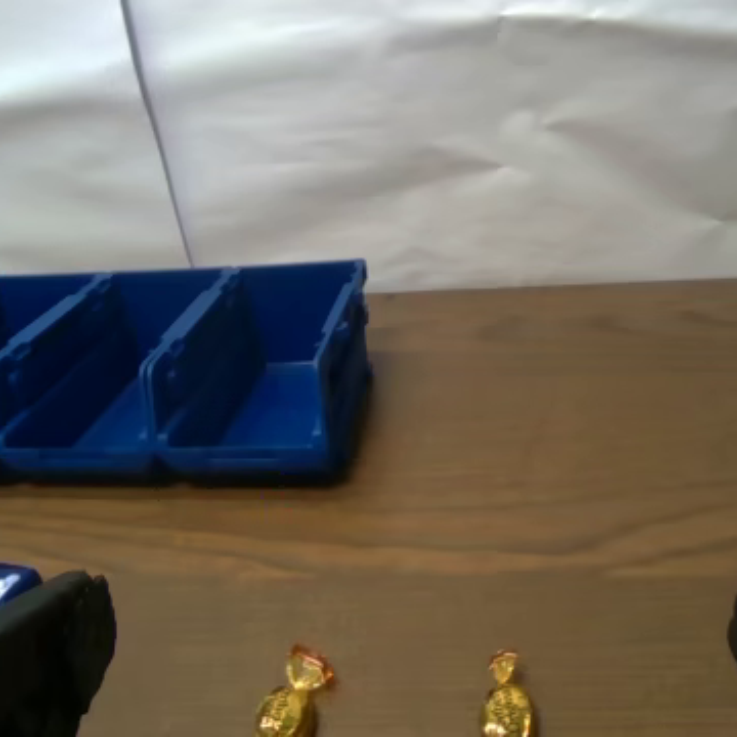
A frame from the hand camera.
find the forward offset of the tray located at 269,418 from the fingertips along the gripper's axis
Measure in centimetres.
30.7
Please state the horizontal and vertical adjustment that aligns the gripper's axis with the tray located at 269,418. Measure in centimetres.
left: 11.3 / down: 16.6
